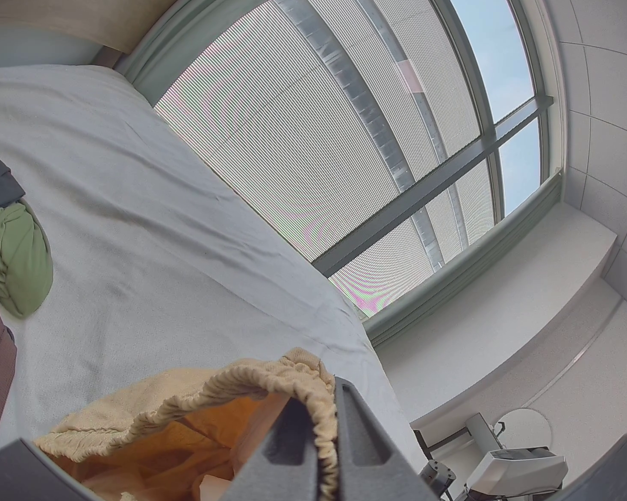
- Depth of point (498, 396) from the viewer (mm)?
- 1426 mm
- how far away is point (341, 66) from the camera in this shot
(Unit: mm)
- 963 mm
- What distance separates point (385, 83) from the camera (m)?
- 1.047 m
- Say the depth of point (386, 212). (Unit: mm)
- 1464 mm
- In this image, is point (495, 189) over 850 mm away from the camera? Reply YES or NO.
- YES
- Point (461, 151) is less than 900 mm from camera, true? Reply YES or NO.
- NO
